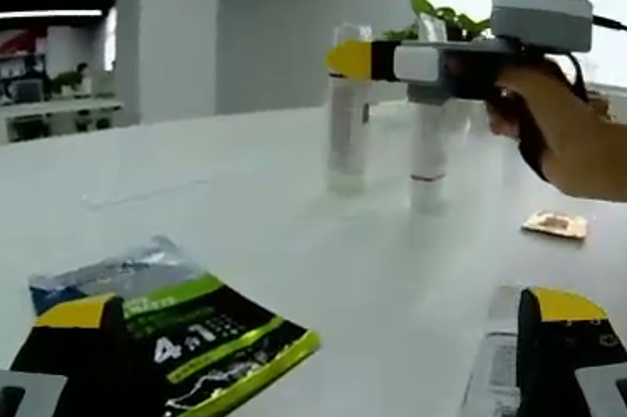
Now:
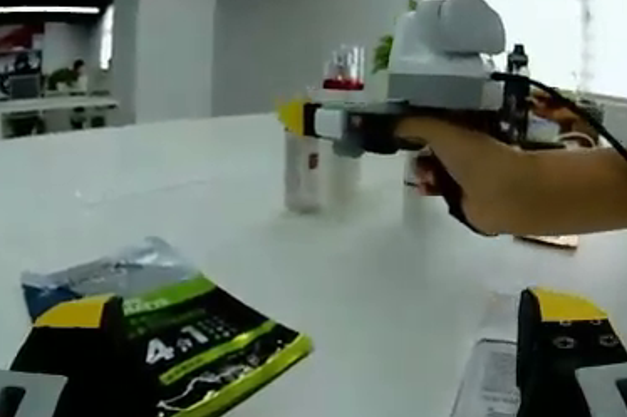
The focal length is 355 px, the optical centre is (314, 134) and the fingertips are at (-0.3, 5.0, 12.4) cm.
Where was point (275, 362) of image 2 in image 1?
[283, 359]
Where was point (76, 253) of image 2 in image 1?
[83, 255]
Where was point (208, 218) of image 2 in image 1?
[216, 217]
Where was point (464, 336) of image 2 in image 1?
[474, 328]
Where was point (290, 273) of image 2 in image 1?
[299, 270]
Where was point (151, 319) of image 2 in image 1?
[158, 318]
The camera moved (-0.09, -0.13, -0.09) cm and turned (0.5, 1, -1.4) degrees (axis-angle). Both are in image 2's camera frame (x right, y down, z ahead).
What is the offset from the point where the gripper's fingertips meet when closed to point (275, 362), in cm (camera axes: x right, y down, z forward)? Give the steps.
In image 1: (283, 359)
Lens distortion: too large to triangulate
Estimated depth ≈ 13.7 cm
Right of the camera ≈ -1.7 cm
Down from the camera ≈ 10.4 cm
Offset = (right, down, depth) − fingertips = (-1.7, 10.4, 13.7) − (-0.3, 5.0, 12.4) = (-1.4, 5.4, 1.3) cm
Would the fingertips close on that exact spot? no
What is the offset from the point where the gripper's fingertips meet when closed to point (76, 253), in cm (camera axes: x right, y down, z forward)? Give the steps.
In image 1: (83, 255)
Lens distortion: too large to triangulate
Estimated depth ≈ 20.9 cm
Right of the camera ≈ -17.7 cm
Down from the camera ≈ 8.8 cm
Offset = (right, down, depth) − fingertips = (-17.7, 8.8, 20.9) − (-0.3, 5.0, 12.4) = (-17.4, 3.8, 8.5) cm
Would the fingertips close on that exact spot? no
